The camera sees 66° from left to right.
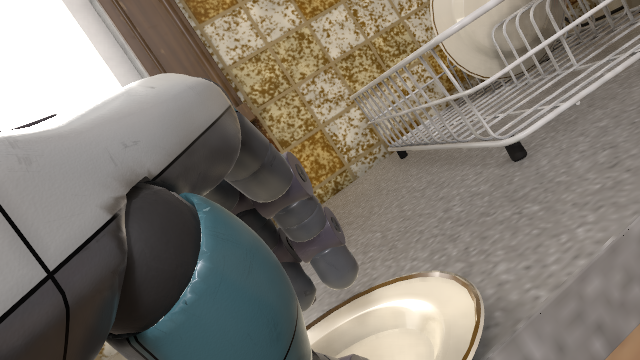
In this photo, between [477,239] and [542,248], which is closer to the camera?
[542,248]

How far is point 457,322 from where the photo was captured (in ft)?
0.69

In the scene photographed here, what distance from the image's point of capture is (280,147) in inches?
32.88

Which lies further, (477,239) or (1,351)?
(477,239)

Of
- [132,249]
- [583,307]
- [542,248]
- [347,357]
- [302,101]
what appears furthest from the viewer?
[302,101]

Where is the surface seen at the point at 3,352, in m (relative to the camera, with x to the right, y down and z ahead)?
(-0.041, 0.022, 0.064)

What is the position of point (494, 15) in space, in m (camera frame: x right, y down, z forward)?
(0.217, -0.204, 0.611)

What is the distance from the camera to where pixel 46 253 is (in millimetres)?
74

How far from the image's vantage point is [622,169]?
0.941 ft

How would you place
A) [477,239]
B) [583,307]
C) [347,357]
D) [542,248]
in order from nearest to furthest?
1. [347,357]
2. [583,307]
3. [542,248]
4. [477,239]

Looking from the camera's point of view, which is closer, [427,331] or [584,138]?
[427,331]

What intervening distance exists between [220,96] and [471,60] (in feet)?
1.78

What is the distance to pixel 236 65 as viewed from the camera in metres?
0.82

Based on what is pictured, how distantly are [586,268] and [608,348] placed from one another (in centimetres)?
3.8

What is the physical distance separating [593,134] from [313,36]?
0.59 meters

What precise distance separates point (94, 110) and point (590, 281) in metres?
0.22

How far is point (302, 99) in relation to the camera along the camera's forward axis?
0.85 meters

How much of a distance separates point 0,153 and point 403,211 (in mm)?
433

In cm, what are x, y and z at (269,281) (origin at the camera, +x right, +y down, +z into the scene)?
(-1.1, 2.2, 10.8)

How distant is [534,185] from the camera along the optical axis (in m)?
0.34

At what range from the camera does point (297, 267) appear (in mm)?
229

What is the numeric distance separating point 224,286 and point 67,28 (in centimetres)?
111.9

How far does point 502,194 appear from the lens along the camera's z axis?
36.7 cm
